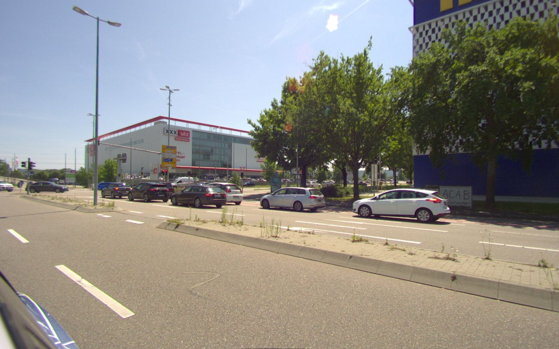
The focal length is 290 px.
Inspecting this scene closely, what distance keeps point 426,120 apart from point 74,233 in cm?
2049

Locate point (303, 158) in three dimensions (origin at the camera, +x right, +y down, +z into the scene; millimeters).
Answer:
(3167, -1681, 32676)

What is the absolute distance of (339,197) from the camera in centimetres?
3147

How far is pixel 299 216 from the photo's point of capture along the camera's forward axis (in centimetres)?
1406

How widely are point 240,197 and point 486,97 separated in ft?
55.4

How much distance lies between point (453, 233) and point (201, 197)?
516 inches

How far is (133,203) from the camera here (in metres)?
21.0

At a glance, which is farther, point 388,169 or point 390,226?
point 388,169

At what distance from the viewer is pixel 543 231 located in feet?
34.9

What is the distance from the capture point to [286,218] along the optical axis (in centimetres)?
1282

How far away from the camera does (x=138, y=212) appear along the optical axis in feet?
46.1

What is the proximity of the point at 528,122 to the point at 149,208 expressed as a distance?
24274 mm

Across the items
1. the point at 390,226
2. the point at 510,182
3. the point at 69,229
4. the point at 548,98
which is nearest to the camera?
the point at 69,229

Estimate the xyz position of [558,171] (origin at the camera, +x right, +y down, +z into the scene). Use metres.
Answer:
(27.45, -0.19, 28.16)

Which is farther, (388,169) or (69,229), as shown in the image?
(388,169)

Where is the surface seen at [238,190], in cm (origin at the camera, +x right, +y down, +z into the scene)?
(-278, 126, 2192)

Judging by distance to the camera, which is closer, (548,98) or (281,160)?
(548,98)

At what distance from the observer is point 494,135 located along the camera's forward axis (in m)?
18.8

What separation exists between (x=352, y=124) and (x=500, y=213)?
1237 centimetres

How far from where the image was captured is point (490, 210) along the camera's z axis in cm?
1977

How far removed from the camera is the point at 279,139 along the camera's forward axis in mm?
34379

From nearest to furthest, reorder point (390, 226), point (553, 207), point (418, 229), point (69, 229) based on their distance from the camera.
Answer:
point (69, 229) → point (418, 229) → point (390, 226) → point (553, 207)

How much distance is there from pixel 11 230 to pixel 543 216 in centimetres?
2506
